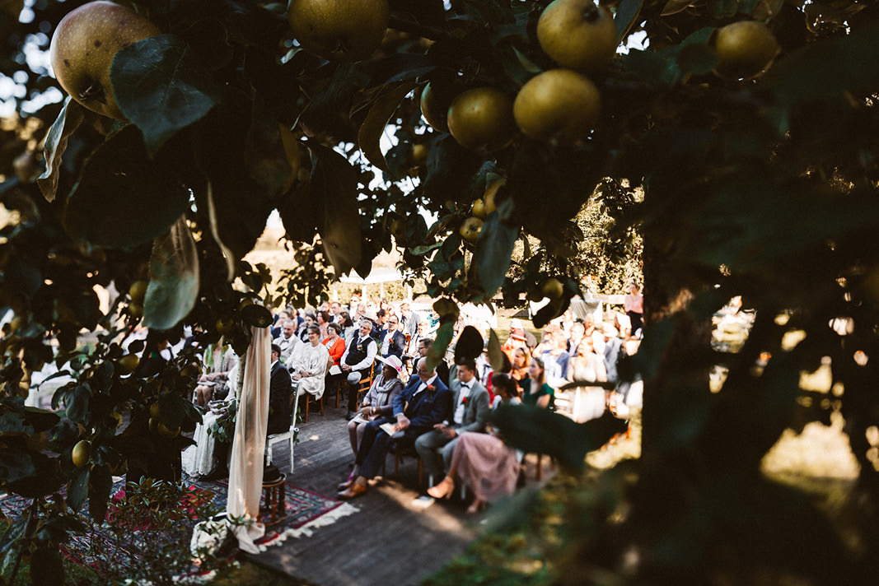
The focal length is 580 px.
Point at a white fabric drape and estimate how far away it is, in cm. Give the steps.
Location: (250, 442)
Edges: (243, 549), (259, 327)
Size in pixels = √((259 - 243)² + (549 - 327)²) = 223 px
True size ≈ 170.2 cm
Distance = focal length · true size / size in pixels = 580 · 170.2 / 223 = 442.7 cm
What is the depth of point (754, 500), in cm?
100.5
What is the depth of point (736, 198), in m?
1.057
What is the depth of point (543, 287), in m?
1.847
